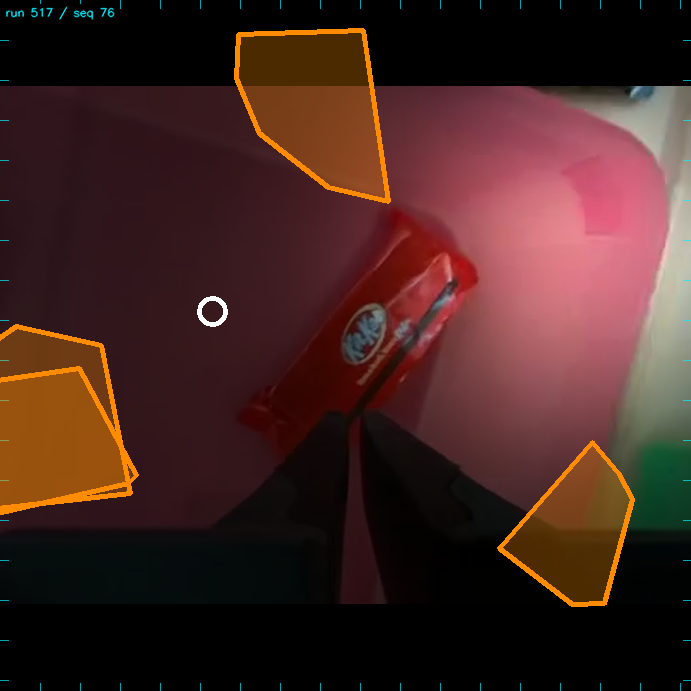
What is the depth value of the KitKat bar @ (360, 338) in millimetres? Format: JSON {"value_mm": 146}
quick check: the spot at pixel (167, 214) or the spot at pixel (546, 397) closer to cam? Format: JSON {"value": "spot at pixel (167, 214)"}
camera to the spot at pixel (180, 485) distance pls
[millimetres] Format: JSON {"value_mm": 146}
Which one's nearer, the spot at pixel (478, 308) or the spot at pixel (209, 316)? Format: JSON {"value": "spot at pixel (209, 316)"}
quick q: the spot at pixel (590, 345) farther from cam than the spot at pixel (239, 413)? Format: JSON {"value": true}
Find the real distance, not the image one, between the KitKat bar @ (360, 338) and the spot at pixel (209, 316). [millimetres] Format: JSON {"value_mm": 47}
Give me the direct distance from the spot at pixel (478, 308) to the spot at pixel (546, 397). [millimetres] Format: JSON {"value_mm": 47}
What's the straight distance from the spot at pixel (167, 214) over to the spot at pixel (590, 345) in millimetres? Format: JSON {"value_mm": 164}
